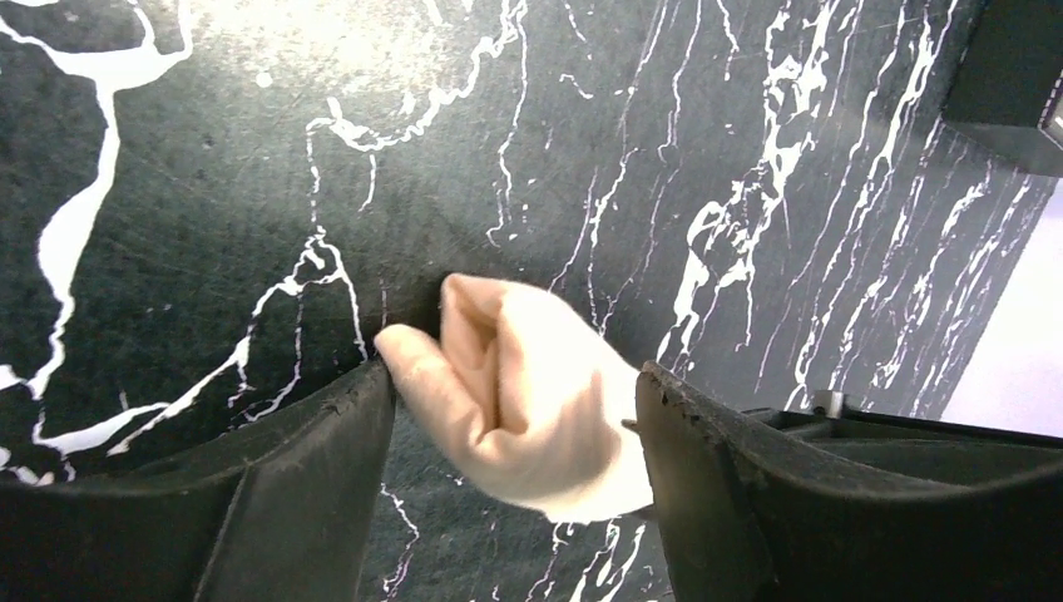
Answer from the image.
the cloth_width: 0.051 m
depth at the cloth: 0.132 m
the cloth real-world length: 0.081 m
